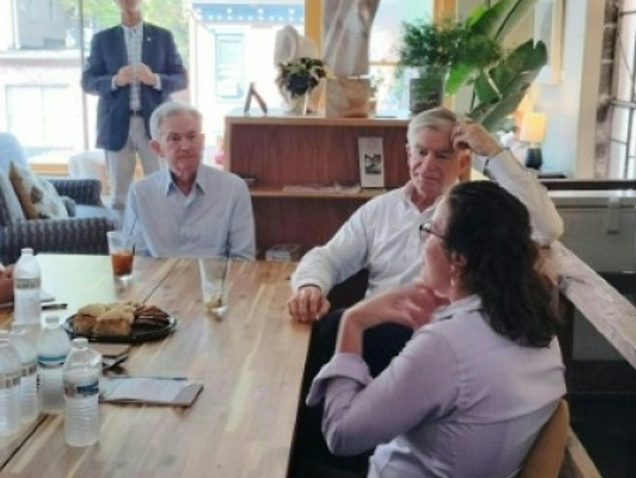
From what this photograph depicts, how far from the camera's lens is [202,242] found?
317 centimetres

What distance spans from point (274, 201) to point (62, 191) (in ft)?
7.09

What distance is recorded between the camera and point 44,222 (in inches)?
163

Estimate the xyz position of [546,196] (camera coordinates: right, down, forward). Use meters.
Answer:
(0.72, -0.14, 2.73)

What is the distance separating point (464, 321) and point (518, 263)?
158 mm

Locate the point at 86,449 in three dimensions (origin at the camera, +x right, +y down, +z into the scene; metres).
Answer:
(-0.41, 0.37, 1.57)

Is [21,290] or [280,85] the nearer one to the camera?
[21,290]

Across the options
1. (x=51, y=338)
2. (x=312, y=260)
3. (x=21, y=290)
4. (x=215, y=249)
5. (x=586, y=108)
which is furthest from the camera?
(x=586, y=108)

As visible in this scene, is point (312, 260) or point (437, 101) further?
point (437, 101)

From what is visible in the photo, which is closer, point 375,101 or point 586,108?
point 375,101

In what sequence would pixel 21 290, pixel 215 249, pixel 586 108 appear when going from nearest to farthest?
pixel 21 290 → pixel 215 249 → pixel 586 108

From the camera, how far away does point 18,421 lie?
1.65 meters

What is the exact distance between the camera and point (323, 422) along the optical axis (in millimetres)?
1703

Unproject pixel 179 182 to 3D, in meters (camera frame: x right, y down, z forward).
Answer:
(-0.50, -0.21, 3.14)

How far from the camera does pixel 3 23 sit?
25.5 feet

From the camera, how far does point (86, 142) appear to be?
313 inches

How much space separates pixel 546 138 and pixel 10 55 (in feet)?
15.8

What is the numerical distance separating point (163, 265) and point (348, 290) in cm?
77

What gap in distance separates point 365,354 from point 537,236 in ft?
2.30

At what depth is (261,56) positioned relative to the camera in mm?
7730

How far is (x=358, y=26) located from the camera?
3.53 meters

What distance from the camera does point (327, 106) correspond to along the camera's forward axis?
3.59m

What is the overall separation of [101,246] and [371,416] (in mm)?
2882
